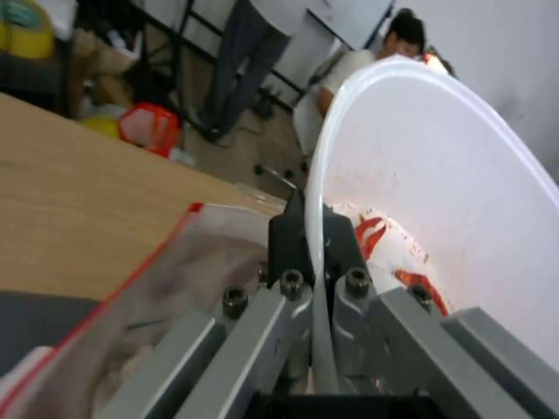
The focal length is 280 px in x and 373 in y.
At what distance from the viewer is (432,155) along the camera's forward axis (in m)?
0.22

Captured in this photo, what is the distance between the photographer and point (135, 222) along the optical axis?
490 millimetres

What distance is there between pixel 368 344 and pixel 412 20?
2035mm

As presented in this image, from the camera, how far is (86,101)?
56.66 inches

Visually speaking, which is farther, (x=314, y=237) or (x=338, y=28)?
(x=338, y=28)

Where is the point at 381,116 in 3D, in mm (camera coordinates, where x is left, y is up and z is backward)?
(-72, 49, -199)

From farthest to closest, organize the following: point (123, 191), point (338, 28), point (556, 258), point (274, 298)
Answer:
point (338, 28) > point (123, 191) > point (556, 258) > point (274, 298)

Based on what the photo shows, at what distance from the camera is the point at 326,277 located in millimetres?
111

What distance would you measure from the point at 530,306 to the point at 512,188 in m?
0.07

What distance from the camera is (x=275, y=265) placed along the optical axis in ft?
0.37

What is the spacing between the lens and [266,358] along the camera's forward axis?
0.258 feet

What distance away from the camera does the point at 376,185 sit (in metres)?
0.23

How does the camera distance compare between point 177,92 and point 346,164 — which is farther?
point 177,92

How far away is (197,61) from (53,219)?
2.38 m

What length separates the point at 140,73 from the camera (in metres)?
1.83

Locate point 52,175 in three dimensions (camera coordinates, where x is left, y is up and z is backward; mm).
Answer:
(354, 40, -438)

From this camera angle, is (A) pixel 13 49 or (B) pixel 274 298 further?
(A) pixel 13 49

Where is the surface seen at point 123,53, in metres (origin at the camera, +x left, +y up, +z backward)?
(0.972, 0.731, -1.754)

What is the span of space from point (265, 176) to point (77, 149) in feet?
6.23

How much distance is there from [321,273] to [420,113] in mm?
143

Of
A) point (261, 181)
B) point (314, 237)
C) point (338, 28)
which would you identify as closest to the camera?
point (314, 237)

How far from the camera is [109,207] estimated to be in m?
0.47

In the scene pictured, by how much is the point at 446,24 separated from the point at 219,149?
2.38m
